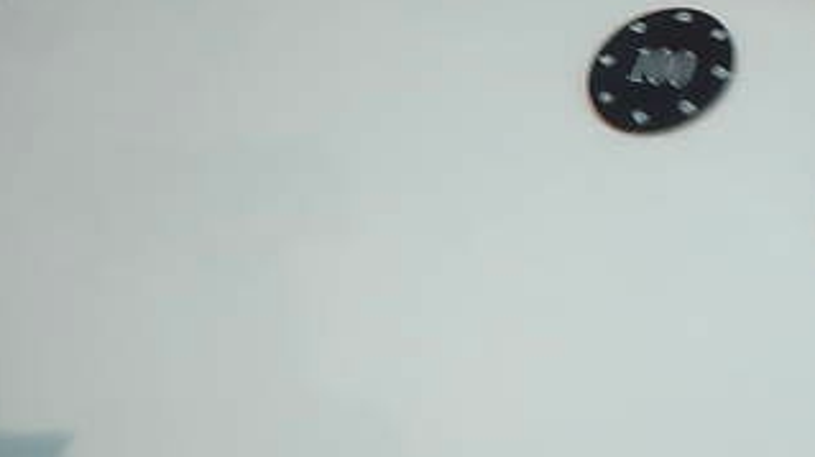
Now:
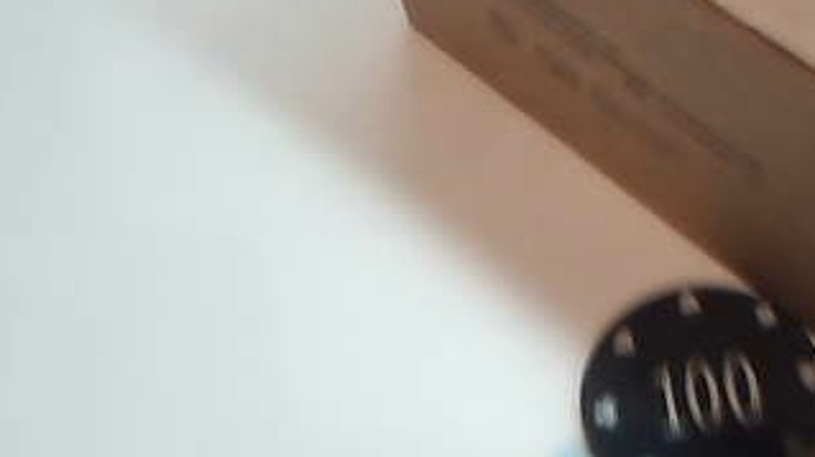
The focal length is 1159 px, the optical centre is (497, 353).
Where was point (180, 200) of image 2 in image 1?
out of view
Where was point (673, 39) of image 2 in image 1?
out of view
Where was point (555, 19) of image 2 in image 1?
out of view
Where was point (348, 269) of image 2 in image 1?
out of view
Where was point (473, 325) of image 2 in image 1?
out of view
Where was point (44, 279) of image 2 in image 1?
out of view
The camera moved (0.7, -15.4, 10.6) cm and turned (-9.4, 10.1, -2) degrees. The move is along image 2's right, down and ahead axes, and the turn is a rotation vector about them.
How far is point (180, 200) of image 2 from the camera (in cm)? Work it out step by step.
Same point in image 1: out of view, so can't triangulate
Estimated depth ≈ 21.5 cm
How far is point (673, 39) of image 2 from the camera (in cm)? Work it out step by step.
Same point in image 1: out of view, so can't triangulate
Estimated depth ≈ 14.3 cm
